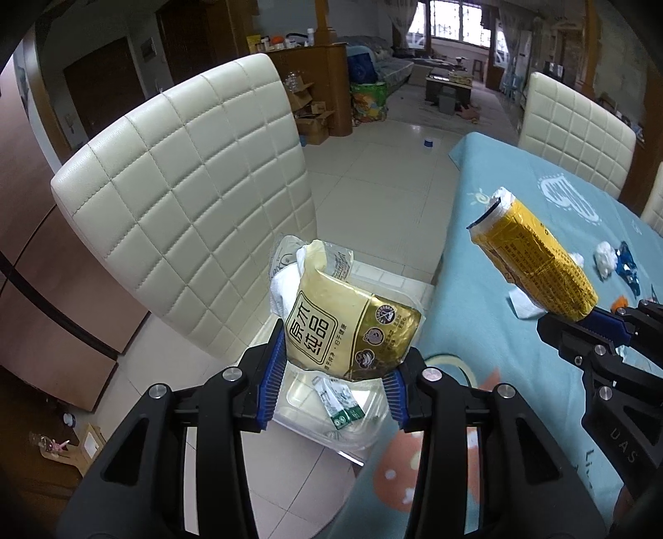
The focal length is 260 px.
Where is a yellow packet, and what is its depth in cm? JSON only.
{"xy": [346, 332], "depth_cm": 8.4}
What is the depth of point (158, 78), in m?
2.09
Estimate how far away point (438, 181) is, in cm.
159.3
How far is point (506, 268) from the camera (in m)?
0.11
